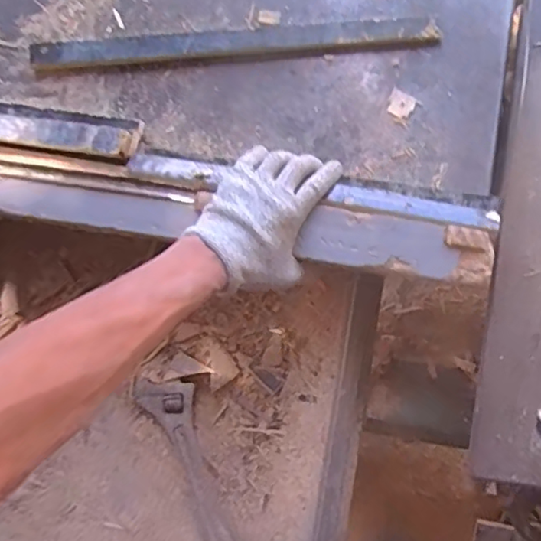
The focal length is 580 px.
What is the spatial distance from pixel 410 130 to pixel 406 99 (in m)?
0.037

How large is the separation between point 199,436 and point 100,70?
47.3 centimetres

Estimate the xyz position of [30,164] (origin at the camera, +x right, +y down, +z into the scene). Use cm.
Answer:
(-25.9, -12.3, 70.2)

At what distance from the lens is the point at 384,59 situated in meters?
0.666

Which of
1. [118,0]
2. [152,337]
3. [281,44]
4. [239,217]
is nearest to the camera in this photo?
[152,337]

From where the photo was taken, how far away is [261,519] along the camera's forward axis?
73.5 cm

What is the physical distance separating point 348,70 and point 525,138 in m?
0.226

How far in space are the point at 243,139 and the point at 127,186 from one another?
0.143 meters

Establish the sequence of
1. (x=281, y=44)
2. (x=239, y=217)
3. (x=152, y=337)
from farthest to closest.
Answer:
(x=281, y=44), (x=239, y=217), (x=152, y=337)

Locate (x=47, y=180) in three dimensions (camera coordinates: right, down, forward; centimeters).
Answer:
(-23.9, -10.3, 69.5)

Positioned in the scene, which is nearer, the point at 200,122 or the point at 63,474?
the point at 200,122

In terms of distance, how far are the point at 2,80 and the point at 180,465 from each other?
529 mm

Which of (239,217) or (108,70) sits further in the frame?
(108,70)

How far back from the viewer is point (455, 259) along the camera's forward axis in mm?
571

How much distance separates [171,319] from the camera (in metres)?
0.513

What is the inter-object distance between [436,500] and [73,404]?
1063 mm

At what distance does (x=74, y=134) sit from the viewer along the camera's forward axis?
701 mm

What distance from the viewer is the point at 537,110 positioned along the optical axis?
617 mm

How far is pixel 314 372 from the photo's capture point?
713mm

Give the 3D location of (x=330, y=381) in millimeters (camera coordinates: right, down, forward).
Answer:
(77, 132, 707)

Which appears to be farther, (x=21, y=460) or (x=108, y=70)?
(x=108, y=70)

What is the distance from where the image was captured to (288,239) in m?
0.592

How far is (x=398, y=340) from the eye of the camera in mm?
1251
